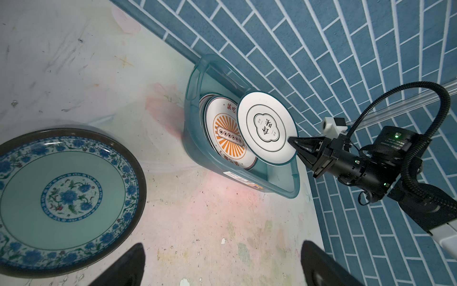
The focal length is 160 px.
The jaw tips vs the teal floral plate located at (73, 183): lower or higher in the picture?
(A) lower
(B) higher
A
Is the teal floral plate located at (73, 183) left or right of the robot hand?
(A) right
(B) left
B
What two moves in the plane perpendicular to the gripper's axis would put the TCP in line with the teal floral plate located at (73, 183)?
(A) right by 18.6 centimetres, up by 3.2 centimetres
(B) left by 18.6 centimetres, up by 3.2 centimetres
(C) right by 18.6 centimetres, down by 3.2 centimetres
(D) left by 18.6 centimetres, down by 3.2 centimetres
D
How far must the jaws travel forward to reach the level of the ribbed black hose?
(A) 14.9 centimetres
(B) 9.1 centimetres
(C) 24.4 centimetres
A
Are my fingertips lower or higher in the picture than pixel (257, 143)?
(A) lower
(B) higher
A
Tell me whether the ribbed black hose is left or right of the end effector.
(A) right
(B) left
A
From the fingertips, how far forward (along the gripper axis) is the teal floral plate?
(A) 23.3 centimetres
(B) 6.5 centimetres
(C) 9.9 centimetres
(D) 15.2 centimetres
C
